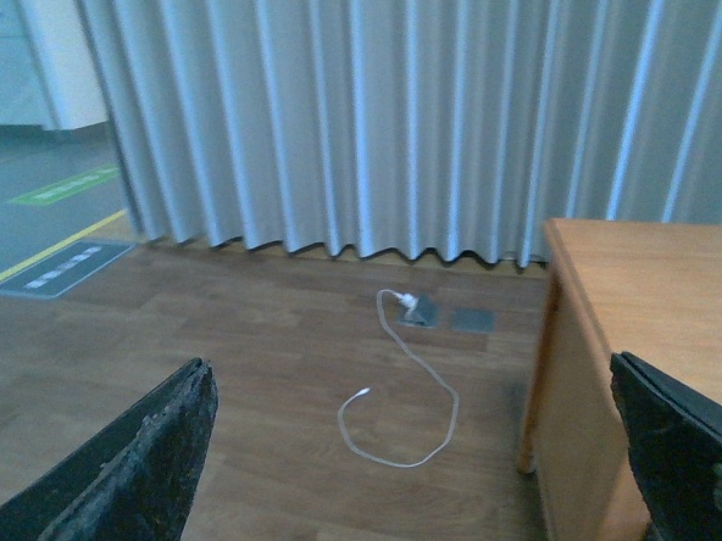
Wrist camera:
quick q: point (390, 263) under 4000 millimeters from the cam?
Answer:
yes
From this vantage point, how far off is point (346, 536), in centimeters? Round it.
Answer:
83
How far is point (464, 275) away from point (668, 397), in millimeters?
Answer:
1657
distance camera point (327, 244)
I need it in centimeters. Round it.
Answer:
182
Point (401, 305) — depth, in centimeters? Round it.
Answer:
154
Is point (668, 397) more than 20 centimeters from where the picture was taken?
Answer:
no
